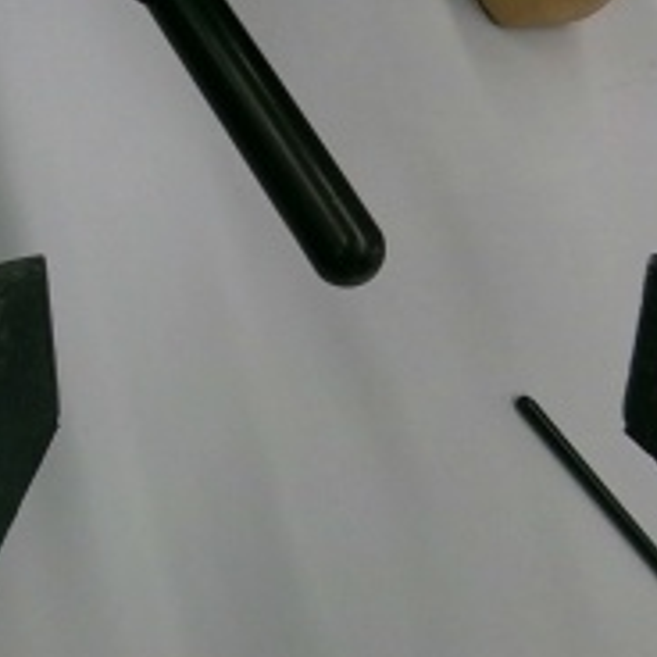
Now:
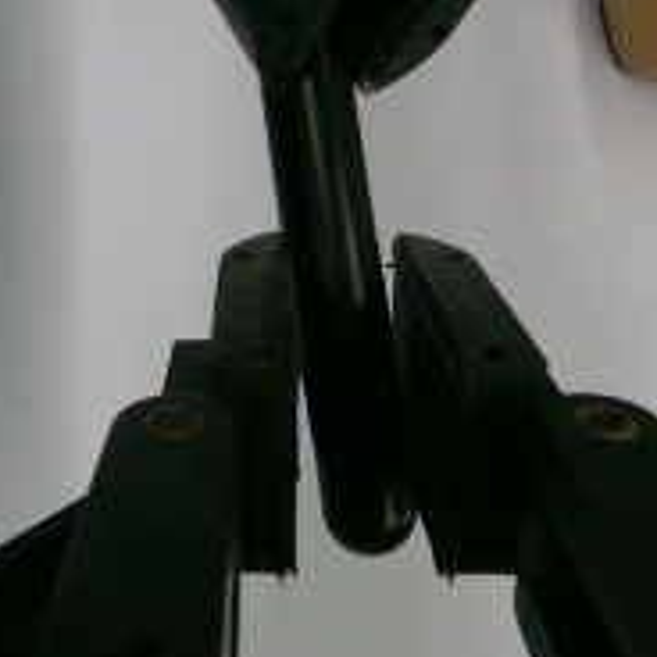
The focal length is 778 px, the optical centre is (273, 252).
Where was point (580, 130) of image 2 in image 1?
[471, 87]
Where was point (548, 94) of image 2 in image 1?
[433, 62]
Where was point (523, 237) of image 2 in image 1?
[439, 193]
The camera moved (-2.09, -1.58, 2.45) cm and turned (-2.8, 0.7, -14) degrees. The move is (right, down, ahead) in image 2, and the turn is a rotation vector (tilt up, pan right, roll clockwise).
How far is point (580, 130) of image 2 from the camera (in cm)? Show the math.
In image 1: (471, 87)
Lens distortion: small
With the camera's turn undone = (471, 87) rotated by (2.8, -0.7, 14) degrees = (502, 100)
Shift in x = 502 - 580 = -78 px
Pixels from centre = 502 - 273 = 229 px
Depth = (focal length * move right - pixels from centre * move ahead) / shift = (778 * (-2.09) - 229 * 2.45) / (-78) = (-1626.02 - 561.05) / (-78) = -2187.07 / (-78) = 28.0 cm
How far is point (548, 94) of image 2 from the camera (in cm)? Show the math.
In image 1: (433, 62)
Lens distortion: small
With the camera's turn undone = (433, 62) rotated by (2.8, -0.7, 14) degrees = (471, 66)
Shift in x = 471 - 548 = -77 px
Pixels from centre = 471 - 273 = 198 px
Depth = (focal length * move right - pixels from centre * move ahead) / shift = (778 * (-2.09) - 198 * 2.45) / (-77) = (-1626.02 - 485.1) / (-77) = -2111.12 / (-77) = 27.4 cm
